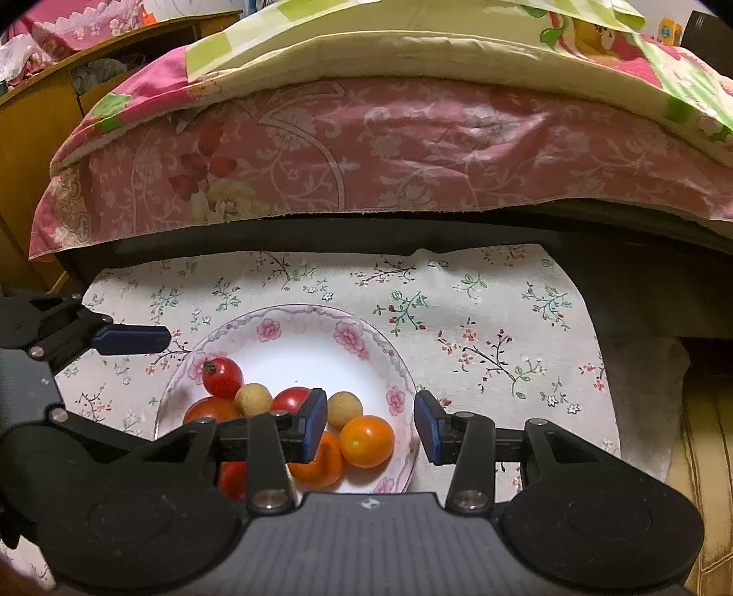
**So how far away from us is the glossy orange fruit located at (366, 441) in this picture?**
7.0 inches

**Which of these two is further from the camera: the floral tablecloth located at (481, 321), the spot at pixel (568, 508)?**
the floral tablecloth located at (481, 321)

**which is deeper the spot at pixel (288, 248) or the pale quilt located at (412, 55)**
the spot at pixel (288, 248)

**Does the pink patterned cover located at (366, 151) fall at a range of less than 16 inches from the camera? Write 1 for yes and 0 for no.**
1

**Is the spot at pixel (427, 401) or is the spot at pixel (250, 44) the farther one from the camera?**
the spot at pixel (250, 44)

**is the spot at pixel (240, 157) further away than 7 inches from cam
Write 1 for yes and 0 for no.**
1

